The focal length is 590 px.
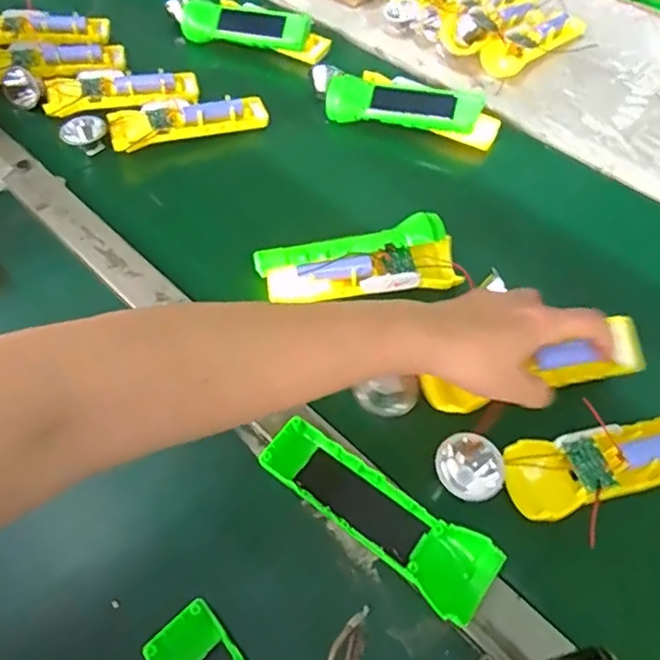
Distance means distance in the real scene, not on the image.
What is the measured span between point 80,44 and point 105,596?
624mm

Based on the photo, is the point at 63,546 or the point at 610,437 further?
the point at 610,437

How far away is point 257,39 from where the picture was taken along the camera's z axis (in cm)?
71.2

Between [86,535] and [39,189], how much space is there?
0.359m

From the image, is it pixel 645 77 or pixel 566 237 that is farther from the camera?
pixel 645 77

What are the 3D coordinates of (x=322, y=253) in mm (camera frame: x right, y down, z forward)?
(-6, -65, 492)

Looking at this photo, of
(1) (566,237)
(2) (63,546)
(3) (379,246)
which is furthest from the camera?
(1) (566,237)

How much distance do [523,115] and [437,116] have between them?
0.106 m

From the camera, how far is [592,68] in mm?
699

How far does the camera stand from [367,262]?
0.491 metres

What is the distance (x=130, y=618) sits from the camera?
371 mm

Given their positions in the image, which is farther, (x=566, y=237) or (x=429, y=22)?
(x=429, y=22)

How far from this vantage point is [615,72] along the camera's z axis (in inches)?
27.54

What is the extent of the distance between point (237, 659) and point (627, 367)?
13.10 inches

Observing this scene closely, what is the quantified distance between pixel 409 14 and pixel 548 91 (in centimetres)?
21.3

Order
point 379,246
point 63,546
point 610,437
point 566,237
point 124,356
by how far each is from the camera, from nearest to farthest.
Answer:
point 124,356 < point 63,546 < point 610,437 < point 379,246 < point 566,237

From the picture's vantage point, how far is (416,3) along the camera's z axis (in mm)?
744

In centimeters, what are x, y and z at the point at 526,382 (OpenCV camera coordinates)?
(12.3, 3.2, 37.2)

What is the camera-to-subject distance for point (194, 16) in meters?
0.721

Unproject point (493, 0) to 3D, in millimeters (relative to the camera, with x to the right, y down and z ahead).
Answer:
(210, -424, 740)

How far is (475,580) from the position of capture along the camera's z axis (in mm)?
370

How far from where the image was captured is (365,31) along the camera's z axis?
0.755 meters

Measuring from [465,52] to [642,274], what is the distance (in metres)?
0.327
